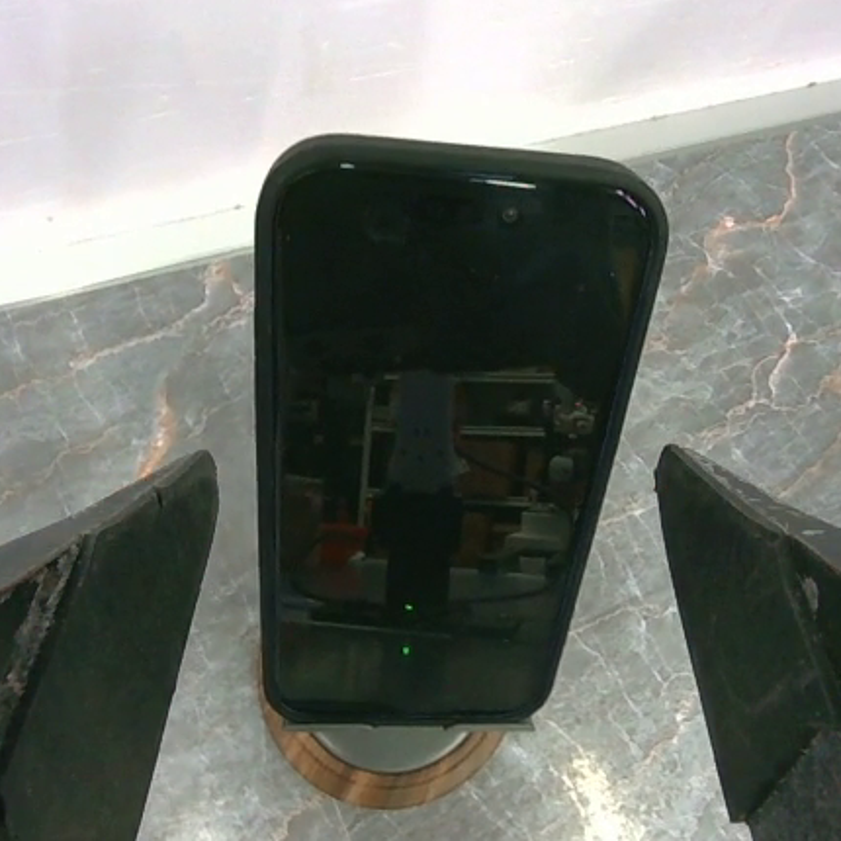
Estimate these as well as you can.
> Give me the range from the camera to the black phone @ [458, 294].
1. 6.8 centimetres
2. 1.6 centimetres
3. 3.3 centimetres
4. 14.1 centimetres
4
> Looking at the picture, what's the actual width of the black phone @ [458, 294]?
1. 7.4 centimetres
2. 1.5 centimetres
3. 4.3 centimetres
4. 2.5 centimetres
1
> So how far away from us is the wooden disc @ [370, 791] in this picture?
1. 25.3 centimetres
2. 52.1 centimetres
1
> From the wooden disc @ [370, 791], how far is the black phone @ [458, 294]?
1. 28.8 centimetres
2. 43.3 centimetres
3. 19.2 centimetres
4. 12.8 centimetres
3
